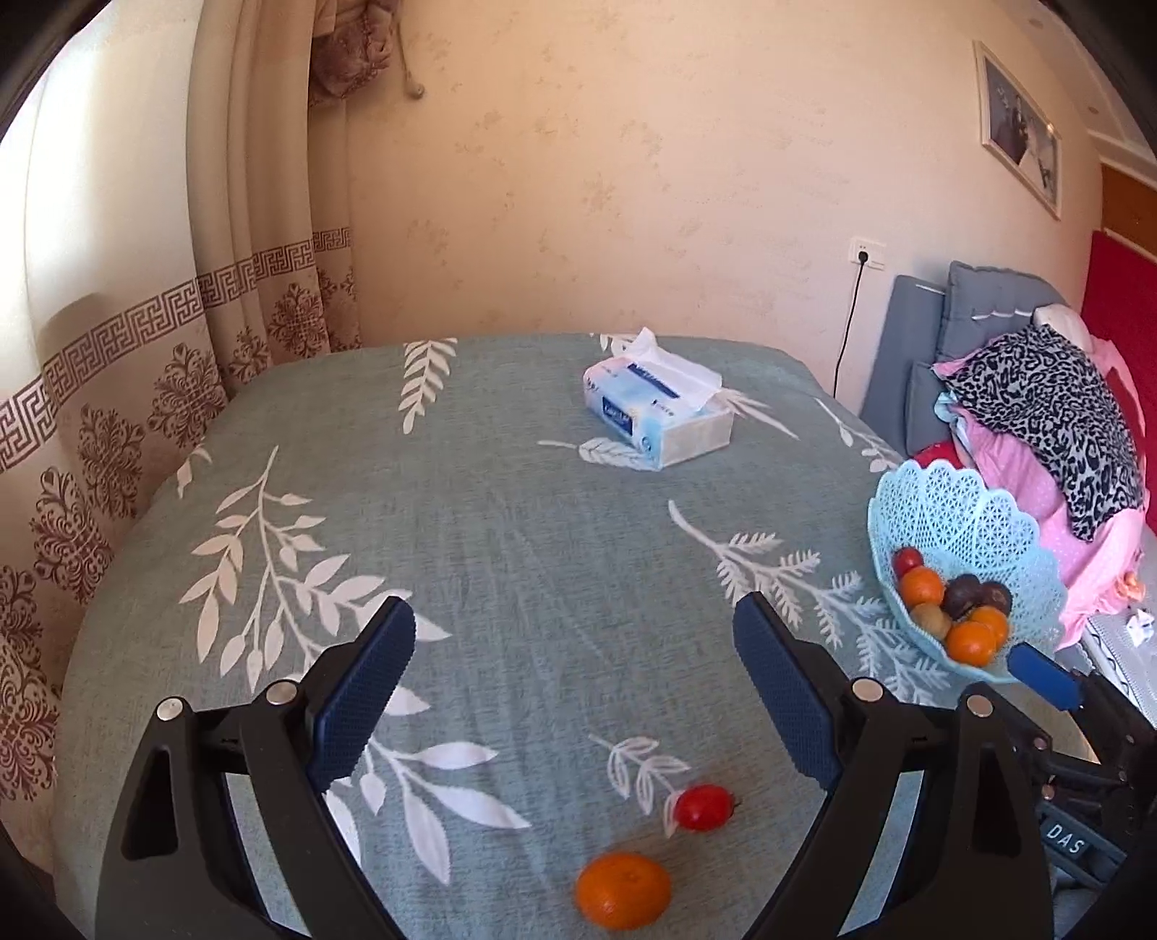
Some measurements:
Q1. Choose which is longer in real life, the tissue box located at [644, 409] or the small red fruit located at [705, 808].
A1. the tissue box

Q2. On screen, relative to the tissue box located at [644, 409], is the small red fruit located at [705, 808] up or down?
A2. down

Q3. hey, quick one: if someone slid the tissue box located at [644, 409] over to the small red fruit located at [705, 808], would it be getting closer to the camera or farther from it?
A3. closer

